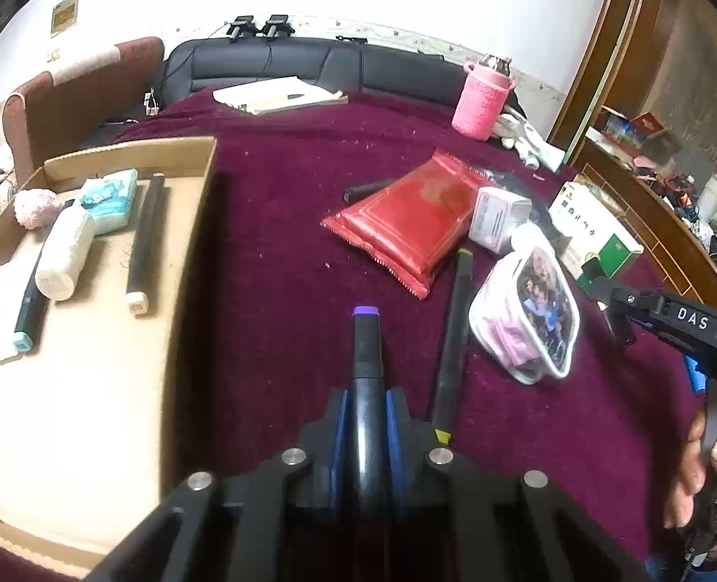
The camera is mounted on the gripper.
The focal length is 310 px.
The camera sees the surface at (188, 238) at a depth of 0.140 meters.
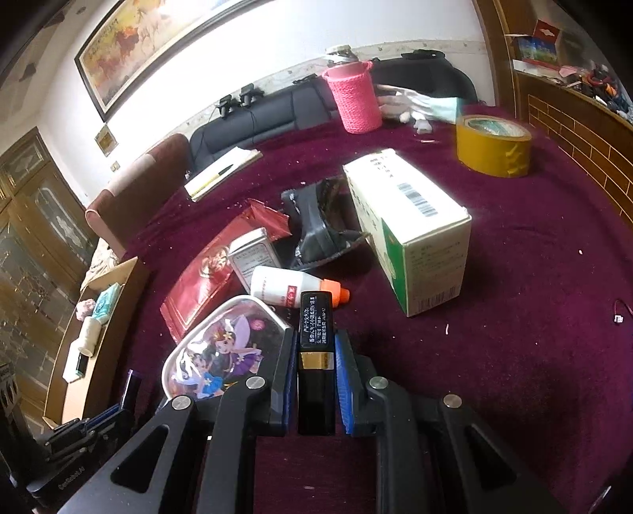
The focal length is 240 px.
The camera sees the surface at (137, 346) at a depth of 0.233 meters.
